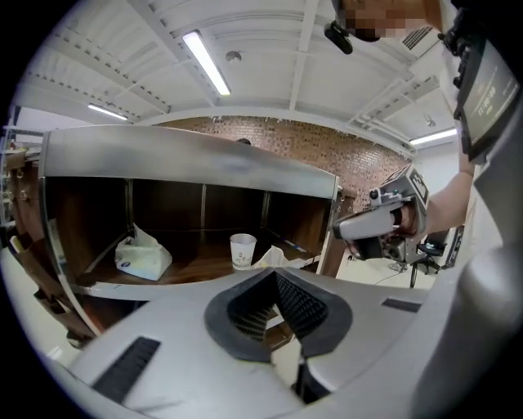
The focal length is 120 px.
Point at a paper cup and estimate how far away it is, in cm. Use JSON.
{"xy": [243, 251], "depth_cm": 31.0}
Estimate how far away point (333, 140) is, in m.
2.159
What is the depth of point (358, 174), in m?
2.284
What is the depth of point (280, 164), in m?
0.240
